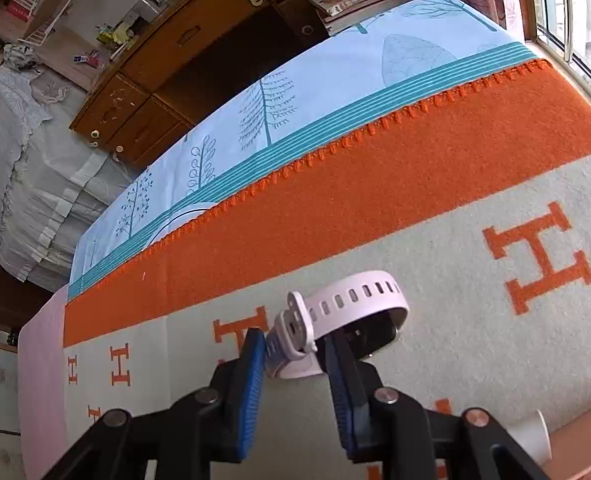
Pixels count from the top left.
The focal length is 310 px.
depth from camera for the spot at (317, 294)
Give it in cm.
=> Approximately 10.6 cm.
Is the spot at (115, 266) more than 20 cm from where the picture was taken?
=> yes
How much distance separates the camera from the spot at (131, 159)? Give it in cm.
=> 110.6 cm, roughly.
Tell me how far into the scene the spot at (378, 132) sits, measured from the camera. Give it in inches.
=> Depth: 7.2 in.
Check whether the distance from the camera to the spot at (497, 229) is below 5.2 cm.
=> no
